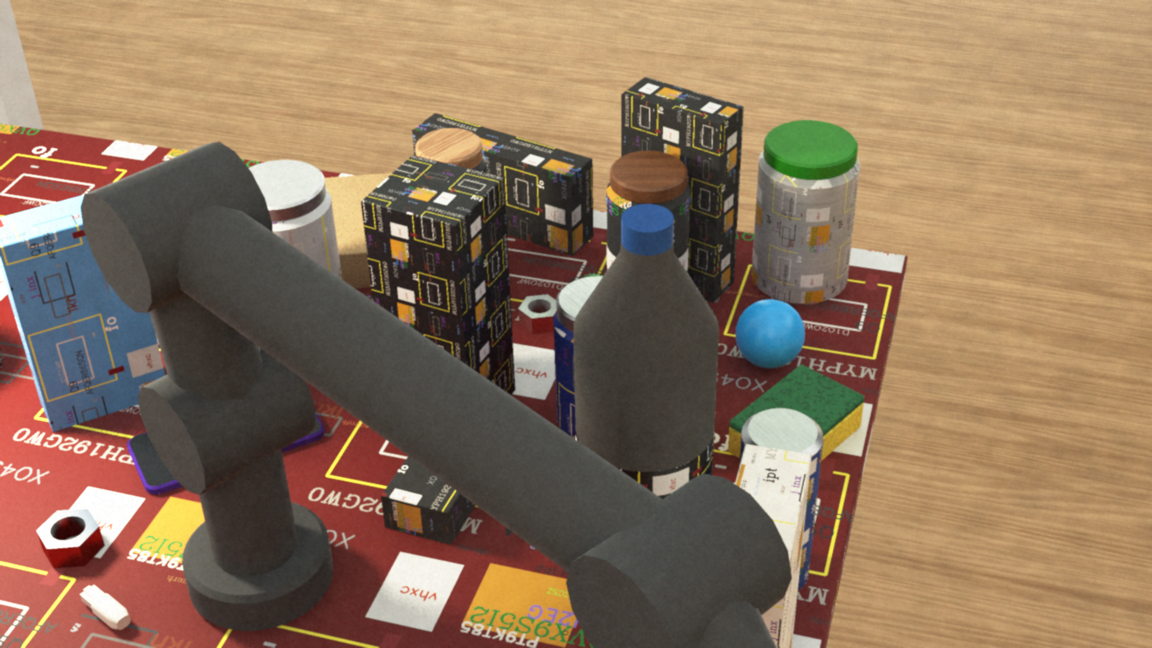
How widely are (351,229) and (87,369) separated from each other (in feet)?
0.92

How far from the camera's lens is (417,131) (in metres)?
1.40

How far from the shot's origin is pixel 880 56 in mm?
3617

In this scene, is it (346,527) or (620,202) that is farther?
(620,202)

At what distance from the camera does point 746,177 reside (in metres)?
3.18

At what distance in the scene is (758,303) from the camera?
4.017 feet

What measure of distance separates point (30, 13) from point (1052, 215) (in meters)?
2.59

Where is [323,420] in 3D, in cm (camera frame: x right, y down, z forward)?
(-20.2, 7.7, 119.9)

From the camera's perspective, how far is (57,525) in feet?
3.56

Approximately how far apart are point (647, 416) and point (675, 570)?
7.41 inches

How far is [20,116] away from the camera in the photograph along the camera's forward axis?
2559 mm

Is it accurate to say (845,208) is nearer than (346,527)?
No

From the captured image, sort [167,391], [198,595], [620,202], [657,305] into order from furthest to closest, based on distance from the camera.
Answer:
[620,202] → [198,595] → [167,391] → [657,305]

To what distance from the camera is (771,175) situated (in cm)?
125.0

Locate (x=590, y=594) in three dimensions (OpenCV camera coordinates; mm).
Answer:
(7, 133, 740)

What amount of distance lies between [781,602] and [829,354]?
44.6cm

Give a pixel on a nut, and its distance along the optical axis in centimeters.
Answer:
(537,313), 128.1 centimeters

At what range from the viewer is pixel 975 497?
2390 mm
